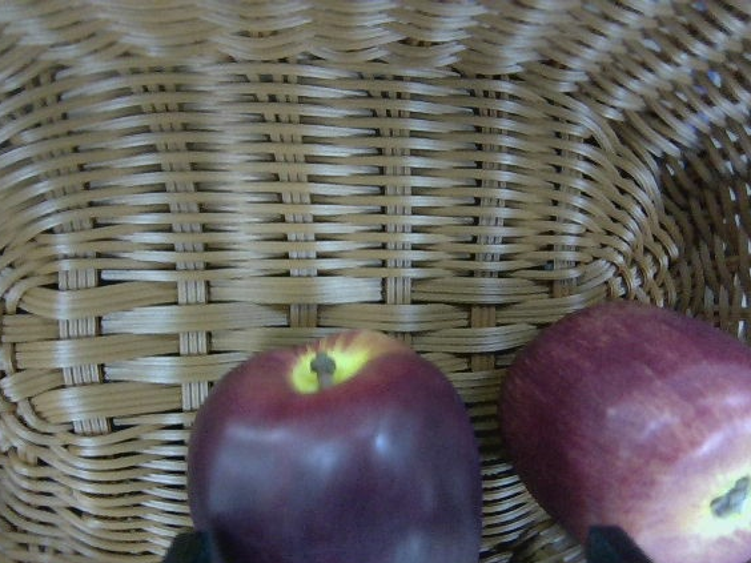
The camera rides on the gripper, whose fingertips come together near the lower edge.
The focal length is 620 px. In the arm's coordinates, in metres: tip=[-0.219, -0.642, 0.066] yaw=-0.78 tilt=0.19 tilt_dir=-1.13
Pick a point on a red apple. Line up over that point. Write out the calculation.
Red apple: at (336, 485)
Going straight down, the gripper lands at: (394, 542)
Gap right in the image ≈ -0.017 m
Gap up in the image ≈ 0.026 m
Image right, in the arm's axes = (cos(yaw), sin(yaw)) = (cos(-0.78), sin(-0.78)) = (0.711, -0.703)
Image up, in the arm's axes = (-sin(yaw), cos(yaw)) = (0.703, 0.711)
Move = gap right · image right + gap up · image up = -0.017 · (0.711, -0.703) + 0.026 · (0.703, 0.711) = (0.006, 0.030) m
Goal = tip + move = (-0.219, -0.642) + (0.006, 0.030) = (-0.213, -0.612) m
Distance to move = √(0.006² + 0.030²) = 0.031 m
Lined up before moving (within 0.02 m)? 0.031 ≥ 0.02, so no
